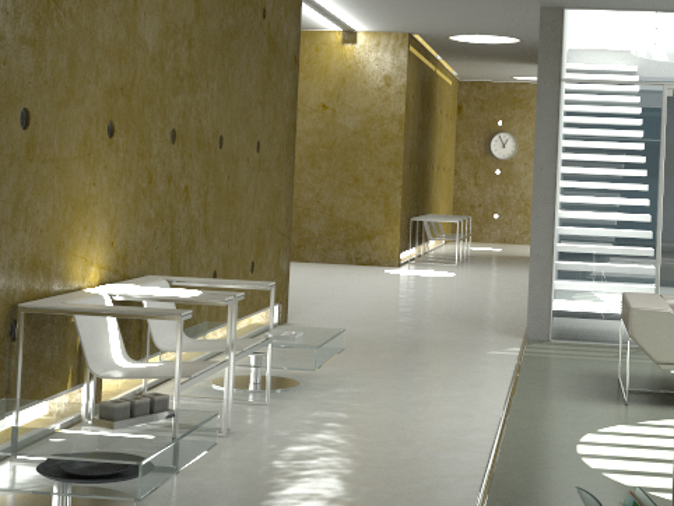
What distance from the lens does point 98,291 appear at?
602 cm

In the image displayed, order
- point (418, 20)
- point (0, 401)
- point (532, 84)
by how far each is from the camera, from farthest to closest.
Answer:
point (532, 84), point (418, 20), point (0, 401)

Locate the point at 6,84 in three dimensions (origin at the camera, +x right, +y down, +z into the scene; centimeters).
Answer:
(-135, -70, 518)

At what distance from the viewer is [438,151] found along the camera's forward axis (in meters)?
21.9

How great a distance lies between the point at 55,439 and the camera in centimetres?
451

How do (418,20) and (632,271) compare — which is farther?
(418,20)

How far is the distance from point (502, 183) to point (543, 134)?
49.7ft

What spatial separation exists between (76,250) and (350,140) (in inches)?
456

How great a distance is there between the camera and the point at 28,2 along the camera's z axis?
5320mm

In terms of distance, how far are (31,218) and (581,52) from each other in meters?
5.61

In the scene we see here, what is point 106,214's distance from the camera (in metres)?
6.38

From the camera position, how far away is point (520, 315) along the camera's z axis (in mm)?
11832

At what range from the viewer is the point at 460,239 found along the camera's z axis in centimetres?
1864

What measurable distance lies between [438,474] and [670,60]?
17.8 feet

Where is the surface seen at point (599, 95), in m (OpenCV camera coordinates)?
(2.11, -1.26, 9.81)

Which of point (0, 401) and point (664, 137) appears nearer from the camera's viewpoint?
point (0, 401)

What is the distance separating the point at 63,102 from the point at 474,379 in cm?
341

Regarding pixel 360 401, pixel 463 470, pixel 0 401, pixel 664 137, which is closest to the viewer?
pixel 0 401

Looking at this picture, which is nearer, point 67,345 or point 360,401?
point 67,345

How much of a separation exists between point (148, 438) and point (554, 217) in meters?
5.96

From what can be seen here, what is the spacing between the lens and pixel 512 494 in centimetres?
511

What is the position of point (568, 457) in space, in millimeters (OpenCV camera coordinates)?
(1079, 952, 5801)

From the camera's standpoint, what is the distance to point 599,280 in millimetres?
9893
